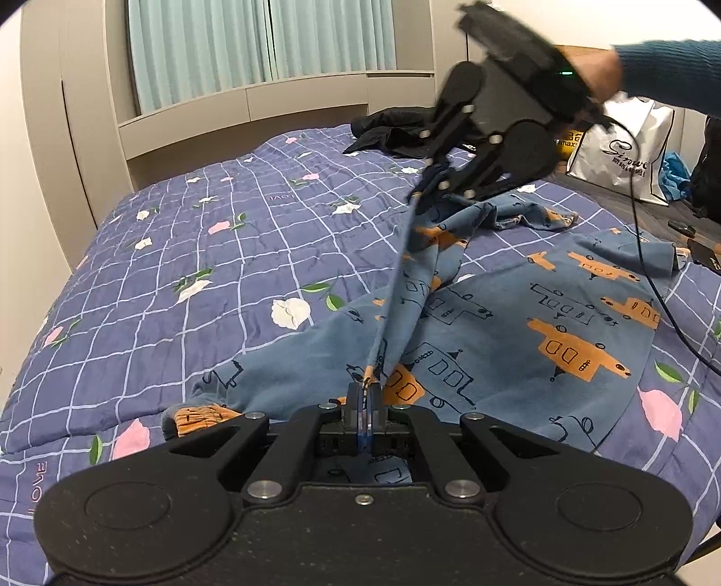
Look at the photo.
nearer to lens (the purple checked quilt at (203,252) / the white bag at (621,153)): The purple checked quilt
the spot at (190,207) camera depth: 672mm
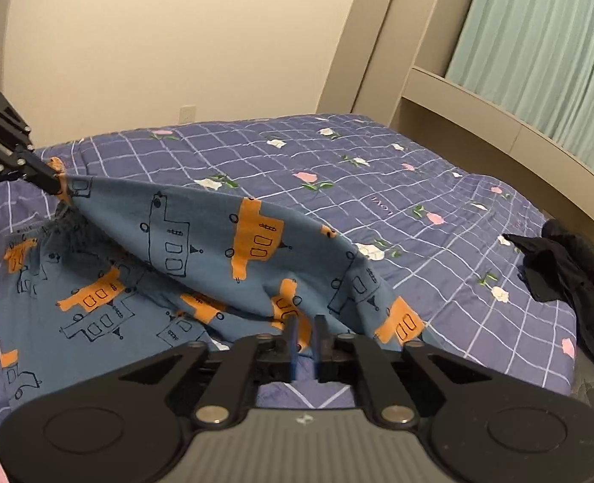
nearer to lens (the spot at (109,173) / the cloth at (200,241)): The cloth at (200,241)
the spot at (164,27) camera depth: 1051mm
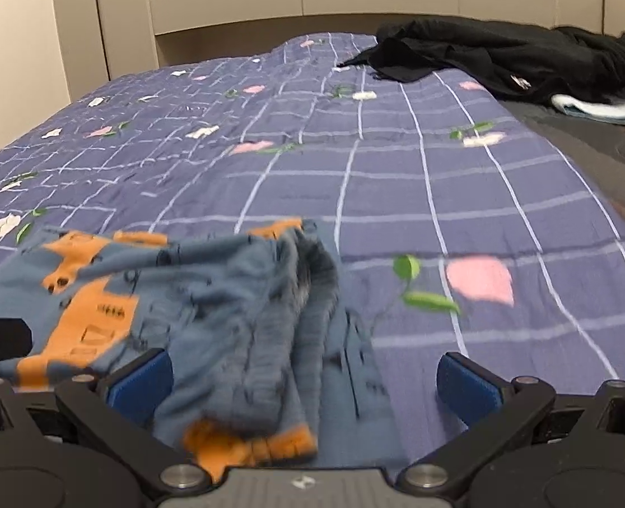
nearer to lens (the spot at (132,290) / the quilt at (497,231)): The spot at (132,290)
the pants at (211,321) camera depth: 167mm
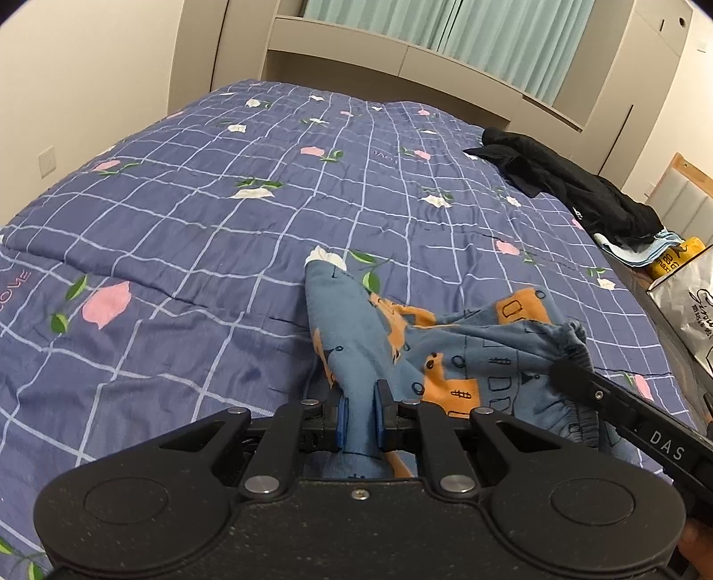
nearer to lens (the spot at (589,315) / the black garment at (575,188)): The spot at (589,315)
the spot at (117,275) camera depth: 226mm
